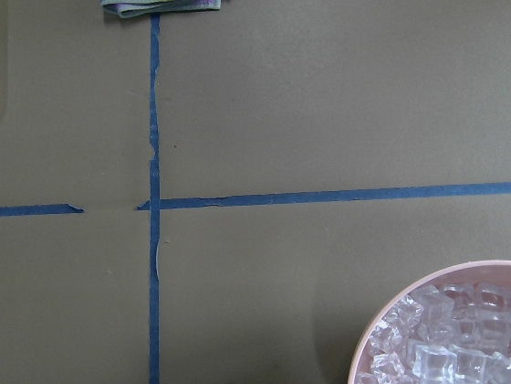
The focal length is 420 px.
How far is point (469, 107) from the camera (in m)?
0.390
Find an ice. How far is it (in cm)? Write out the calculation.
Location: (434, 361)
Edges: (415, 361), (453, 366)
Size in pixels = √((453 − 415)² + (366 − 361)²) = 38 px
Physical size ≈ 2.8 cm
Distance from the camera = focal length × physical size / size in pixels = 420 × 2.8 / 38 = 30.9 cm
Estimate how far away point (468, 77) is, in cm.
39.3
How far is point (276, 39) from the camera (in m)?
0.422
